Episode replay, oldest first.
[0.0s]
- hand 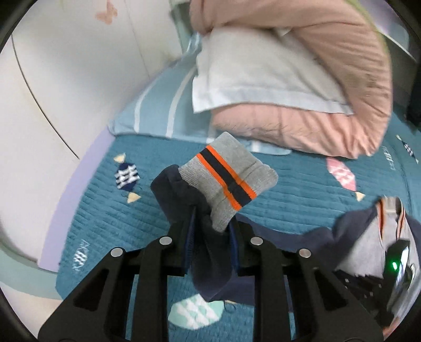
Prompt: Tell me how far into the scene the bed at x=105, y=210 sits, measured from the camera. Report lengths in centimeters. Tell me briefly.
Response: About 30.6cm.

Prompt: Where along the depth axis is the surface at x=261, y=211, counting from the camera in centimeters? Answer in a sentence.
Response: It's roughly 28.0cm from the lens.

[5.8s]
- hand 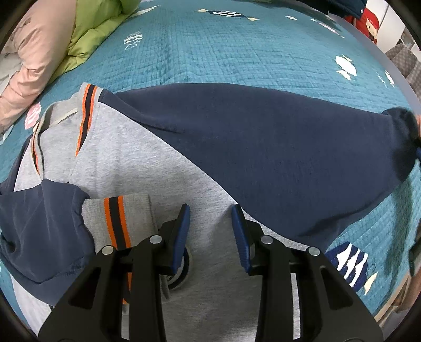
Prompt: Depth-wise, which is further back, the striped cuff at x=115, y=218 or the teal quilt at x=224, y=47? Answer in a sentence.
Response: My answer is the teal quilt.

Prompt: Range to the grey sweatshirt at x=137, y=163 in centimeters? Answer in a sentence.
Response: I'd say 12.2cm.

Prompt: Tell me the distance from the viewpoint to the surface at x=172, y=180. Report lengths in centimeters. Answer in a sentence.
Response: It's about 11.7cm away.

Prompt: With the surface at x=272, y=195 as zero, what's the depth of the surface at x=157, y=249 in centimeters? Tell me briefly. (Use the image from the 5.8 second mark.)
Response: Approximately -4.7cm.

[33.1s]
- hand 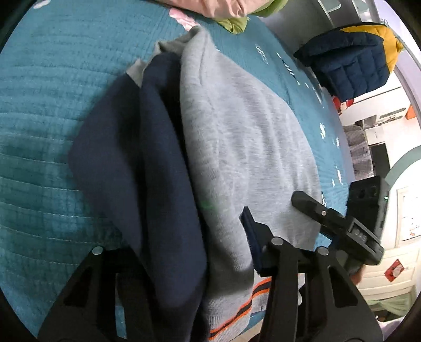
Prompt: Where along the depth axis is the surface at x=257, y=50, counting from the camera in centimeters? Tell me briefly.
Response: Close to 36.9cm.

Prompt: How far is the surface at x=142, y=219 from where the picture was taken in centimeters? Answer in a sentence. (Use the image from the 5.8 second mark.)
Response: It's 10.0cm away.

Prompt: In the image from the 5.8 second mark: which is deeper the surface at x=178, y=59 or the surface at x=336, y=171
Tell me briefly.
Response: Probably the surface at x=178, y=59.

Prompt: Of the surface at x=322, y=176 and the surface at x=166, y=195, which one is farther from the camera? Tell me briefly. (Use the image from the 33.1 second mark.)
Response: The surface at x=322, y=176, I'd say.

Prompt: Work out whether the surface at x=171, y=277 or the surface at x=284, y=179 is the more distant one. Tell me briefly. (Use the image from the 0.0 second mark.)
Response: Probably the surface at x=284, y=179.

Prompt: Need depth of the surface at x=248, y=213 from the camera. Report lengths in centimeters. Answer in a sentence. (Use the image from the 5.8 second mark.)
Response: I'd estimate 11.3cm.

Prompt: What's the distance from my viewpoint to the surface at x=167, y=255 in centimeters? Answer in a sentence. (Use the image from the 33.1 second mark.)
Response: Its depth is about 6.2cm.

